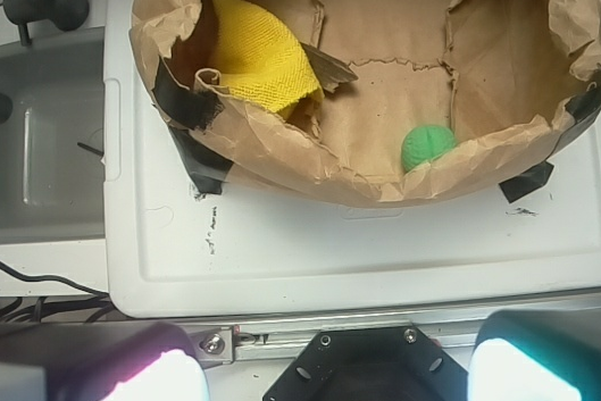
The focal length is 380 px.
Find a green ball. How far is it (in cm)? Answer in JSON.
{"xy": [428, 145], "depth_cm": 25.1}
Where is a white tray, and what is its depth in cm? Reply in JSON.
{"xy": [352, 260], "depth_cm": 28.4}
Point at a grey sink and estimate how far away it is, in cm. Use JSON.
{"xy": [40, 153], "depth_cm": 37.3}
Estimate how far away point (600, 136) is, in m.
0.287
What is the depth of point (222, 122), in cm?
16.8
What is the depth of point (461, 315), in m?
0.271
